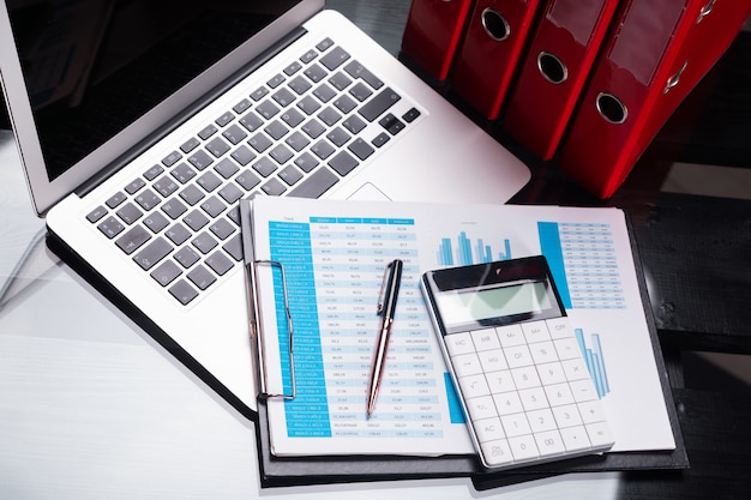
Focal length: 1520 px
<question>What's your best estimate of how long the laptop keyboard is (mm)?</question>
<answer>~240 mm.</answer>
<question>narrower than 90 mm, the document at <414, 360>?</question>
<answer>No.</answer>
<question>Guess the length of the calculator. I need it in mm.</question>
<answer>~157 mm.</answer>
